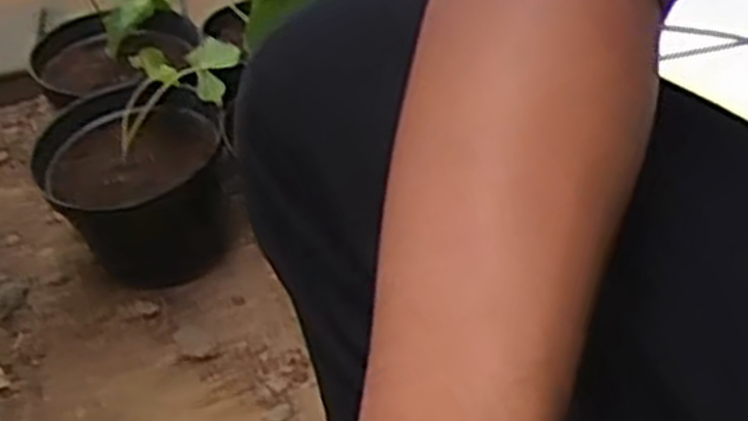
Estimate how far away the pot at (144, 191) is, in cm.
94.6
